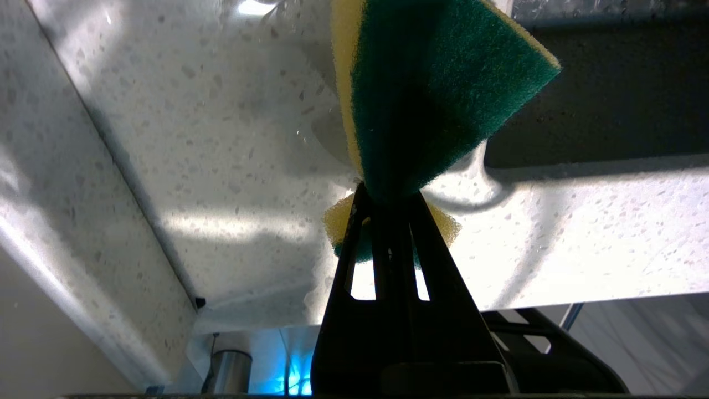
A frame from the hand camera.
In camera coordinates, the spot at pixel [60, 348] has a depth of 13.1 centimetres.
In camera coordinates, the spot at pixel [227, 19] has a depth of 11.9 centimetres.
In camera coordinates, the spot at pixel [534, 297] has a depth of 21.9 centimetres.
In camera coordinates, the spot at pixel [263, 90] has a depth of 13.3 centimetres.
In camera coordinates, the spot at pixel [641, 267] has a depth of 20.8 centimetres.
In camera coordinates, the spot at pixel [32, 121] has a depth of 11.0 centimetres.
